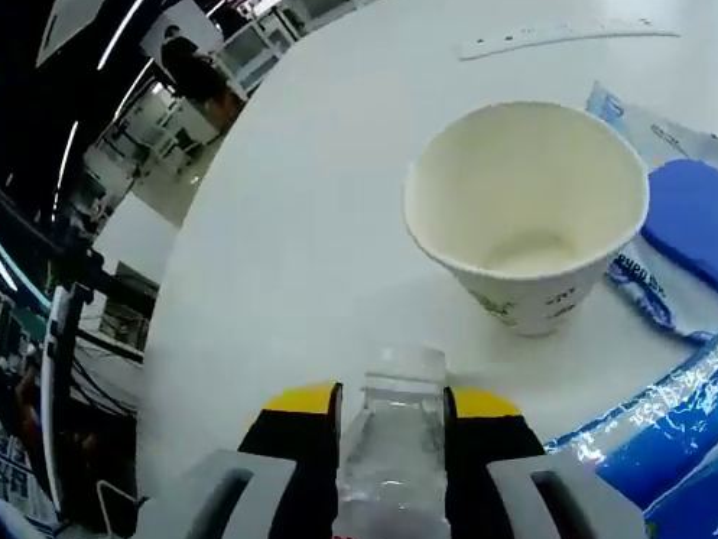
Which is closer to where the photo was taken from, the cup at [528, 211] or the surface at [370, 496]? surface at [370, 496]
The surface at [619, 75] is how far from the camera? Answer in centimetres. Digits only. 14
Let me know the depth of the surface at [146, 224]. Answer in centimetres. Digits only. 146
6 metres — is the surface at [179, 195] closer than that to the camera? Yes.
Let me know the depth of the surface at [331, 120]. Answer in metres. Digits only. 0.32
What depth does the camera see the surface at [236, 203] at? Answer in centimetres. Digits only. 35
